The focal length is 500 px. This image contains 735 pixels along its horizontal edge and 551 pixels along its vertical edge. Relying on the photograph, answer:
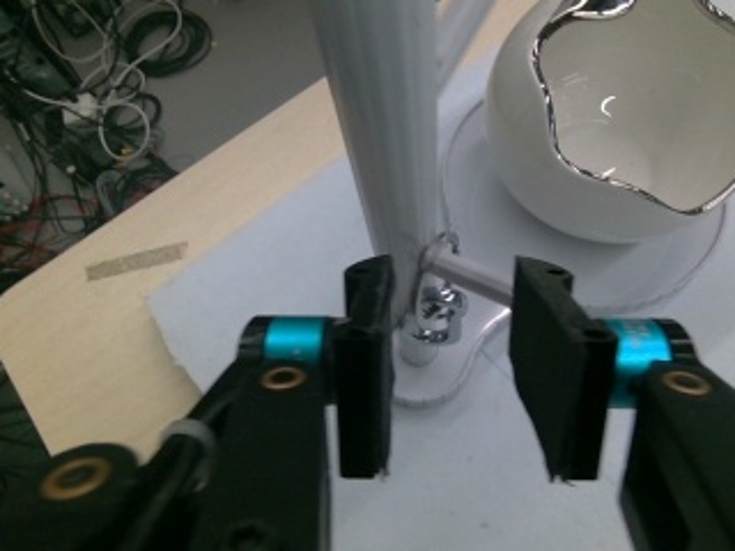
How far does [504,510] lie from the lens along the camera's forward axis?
0.765 ft

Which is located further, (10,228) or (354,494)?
(10,228)

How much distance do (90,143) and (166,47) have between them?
13.62 inches

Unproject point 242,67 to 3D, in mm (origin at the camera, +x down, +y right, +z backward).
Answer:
(-528, -314, -1289)

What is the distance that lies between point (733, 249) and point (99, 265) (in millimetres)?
393

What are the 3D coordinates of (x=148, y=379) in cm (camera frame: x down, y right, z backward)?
(6.1, -12.7, -30.0)

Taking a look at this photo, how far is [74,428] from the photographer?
0.295 m

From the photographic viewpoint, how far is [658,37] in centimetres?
24.8

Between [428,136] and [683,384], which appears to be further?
[428,136]

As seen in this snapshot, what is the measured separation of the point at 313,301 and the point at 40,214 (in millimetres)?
1089

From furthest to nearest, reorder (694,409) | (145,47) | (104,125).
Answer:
(145,47) > (104,125) > (694,409)

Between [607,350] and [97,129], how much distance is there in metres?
1.357

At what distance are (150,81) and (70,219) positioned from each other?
16.52 inches

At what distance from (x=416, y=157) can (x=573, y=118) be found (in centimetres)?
22.1

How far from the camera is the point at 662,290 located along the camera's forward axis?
0.261 metres

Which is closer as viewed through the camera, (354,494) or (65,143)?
(354,494)

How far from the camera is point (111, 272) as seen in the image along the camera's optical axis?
1.098ft

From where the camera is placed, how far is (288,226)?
12.33 inches

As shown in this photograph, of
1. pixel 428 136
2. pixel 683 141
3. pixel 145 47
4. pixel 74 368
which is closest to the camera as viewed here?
pixel 428 136

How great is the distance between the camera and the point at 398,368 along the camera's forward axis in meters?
0.257

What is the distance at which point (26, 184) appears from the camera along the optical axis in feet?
3.819

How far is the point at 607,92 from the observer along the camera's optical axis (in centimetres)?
27.4

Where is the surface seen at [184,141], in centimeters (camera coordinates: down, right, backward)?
(-31.6, -42.6, -120.6)
